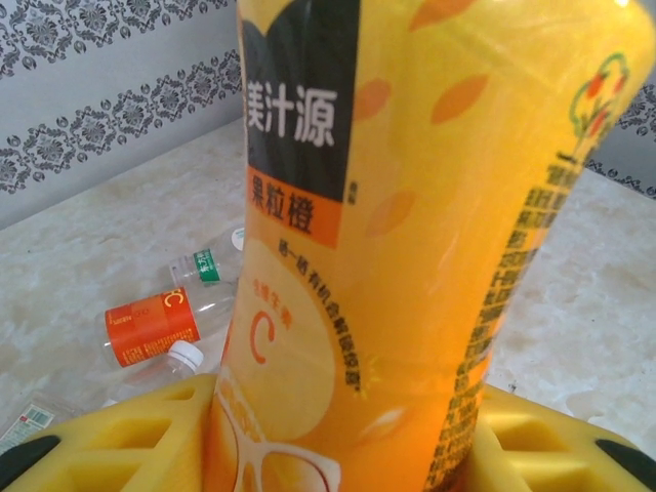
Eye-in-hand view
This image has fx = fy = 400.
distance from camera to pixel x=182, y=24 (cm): 56.1
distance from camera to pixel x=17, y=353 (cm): 41.9
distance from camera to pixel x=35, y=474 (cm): 5.5
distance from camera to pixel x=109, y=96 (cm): 54.5
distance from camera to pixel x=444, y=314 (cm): 5.2
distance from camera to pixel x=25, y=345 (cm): 42.4
